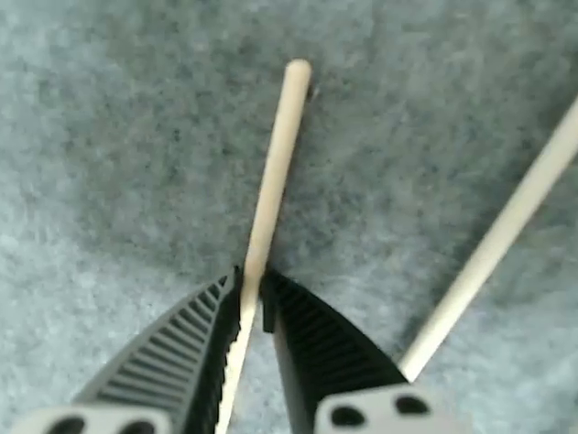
- Is distance camera to the wooden chopstick near (276, 162) smaller than 7 cm?
- No.
- Based on this photo, what's the distance between the spot at pixel (421, 407) and the wooden chopstick near (276, 162)? (in centimetres) Answer in a sentence.
- The distance is about 7.6 cm.
- Would you say the spot at pixel (201, 132) lies more than 9 cm from where the camera is?
- Yes.
- How far does the spot at pixel (98, 19) lie from the point of view of this shot? (in centimetres) Tell me briefly.
- 12.5 cm, roughly.
- Along the viewing direction, how far away is the spot at pixel (421, 407)? (in centimetres) Tell me briefly.
- 7.4 cm.
- Please give distance of the spot at pixel (201, 132) from the spot at pixel (374, 109). (in centimetres) Tell me briefly.
- Around 5.3 cm.
- is the camera less than 5 cm away from the spot at pixel (458, 89)
- No.
- Depth-wise, the spot at pixel (374, 109) or the spot at pixel (407, 320): which comes first? Answer in a sentence.
- The spot at pixel (374, 109) is closest.
